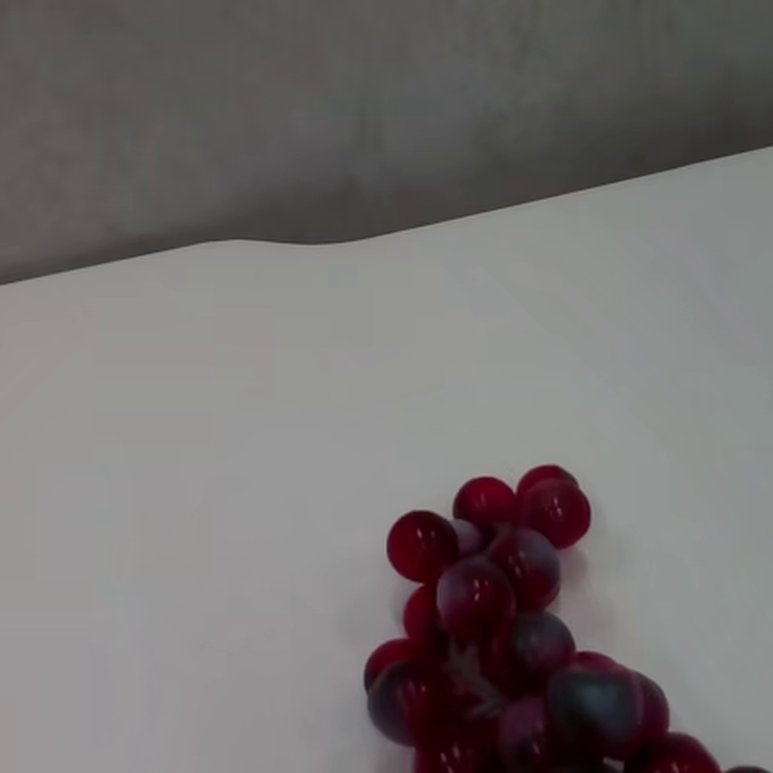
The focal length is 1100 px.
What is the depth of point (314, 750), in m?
0.270
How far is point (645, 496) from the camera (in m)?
0.326
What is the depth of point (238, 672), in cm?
28.9
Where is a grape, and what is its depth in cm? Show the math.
Pixel: (421, 539)
Endpoints: (397, 571), (445, 519)
Span in the image = √((445 - 397)² + (571 - 519)²) = 71 px
Actual span ≈ 1.8 cm
Depth = focal length · actual span / span in the image = 1100 · 1.8 / 71 = 27.9 cm
